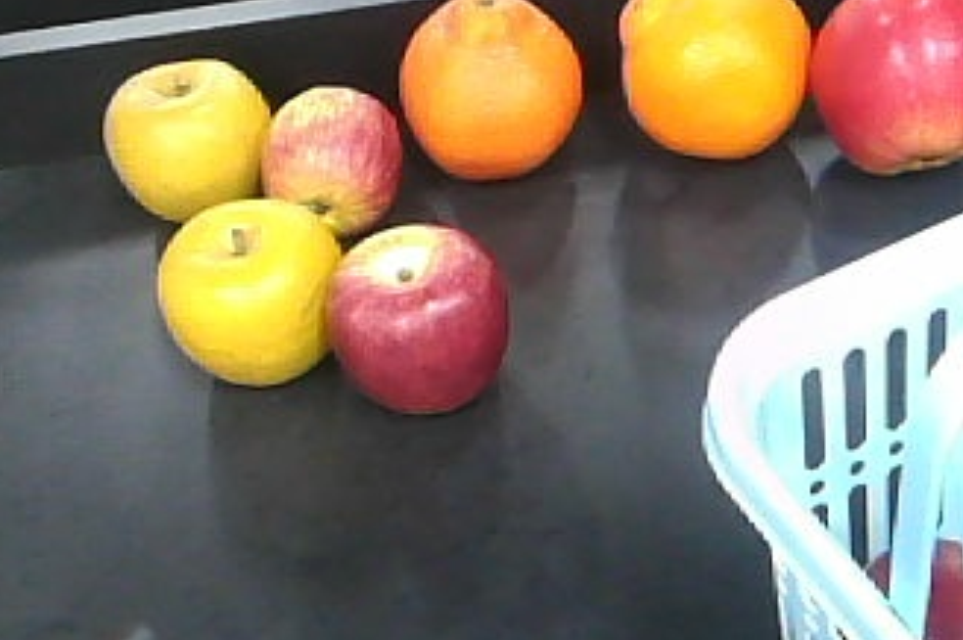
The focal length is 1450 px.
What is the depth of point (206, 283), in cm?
61.0
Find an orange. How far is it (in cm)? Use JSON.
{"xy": [717, 42], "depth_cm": 68.1}
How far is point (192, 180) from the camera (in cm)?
69.9
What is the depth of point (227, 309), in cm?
60.7
